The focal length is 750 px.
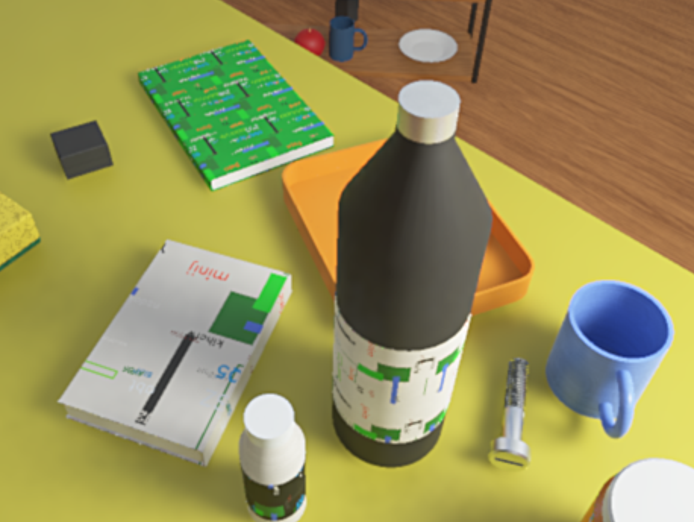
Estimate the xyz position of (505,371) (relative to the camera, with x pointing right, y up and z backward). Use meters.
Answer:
(0.131, -0.091, -0.638)

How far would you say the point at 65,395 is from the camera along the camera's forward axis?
1.909 ft

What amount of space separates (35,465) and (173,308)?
0.521ft

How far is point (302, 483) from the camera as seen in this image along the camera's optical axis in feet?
1.701

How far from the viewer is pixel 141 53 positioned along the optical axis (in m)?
0.924

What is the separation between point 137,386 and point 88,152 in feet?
0.944

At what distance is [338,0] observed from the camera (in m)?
2.084

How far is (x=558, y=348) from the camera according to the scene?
60.4 centimetres

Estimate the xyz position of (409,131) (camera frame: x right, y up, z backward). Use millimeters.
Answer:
(31, 64, -372)

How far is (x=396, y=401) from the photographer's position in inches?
19.91

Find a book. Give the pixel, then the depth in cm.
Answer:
(179, 351), 61.1 cm

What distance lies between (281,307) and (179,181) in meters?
0.202

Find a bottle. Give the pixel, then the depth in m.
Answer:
(273, 463), 0.477 m

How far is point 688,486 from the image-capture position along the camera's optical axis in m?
0.459

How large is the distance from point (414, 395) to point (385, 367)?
0.121ft

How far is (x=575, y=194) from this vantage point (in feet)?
5.567
